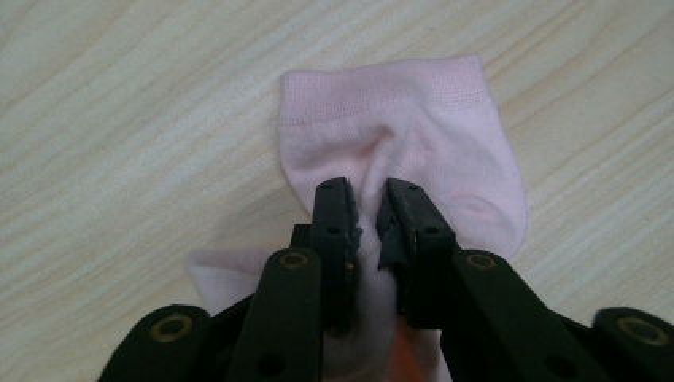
Which of the point at 452,279 and the point at 164,282 is at the front, depth-wise? Use a full sentence. Answer: Between the point at 452,279 and the point at 164,282, the lens is nearest to the point at 452,279.
what depth is the point at 135,27 at
Use a full sentence. Answer: The range from the camera to the point at 135,27 is 4.5 inches.
Estimate how far from the lens the point at 38,296 is. Use a full sentence. Answer: The point at 38,296 sits 4.2 inches from the camera.
From where this photo was taken, how far away is the point at 96,212? Use a full sentence. Answer: In camera coordinates, the point at 96,212 has a depth of 4.3 inches.
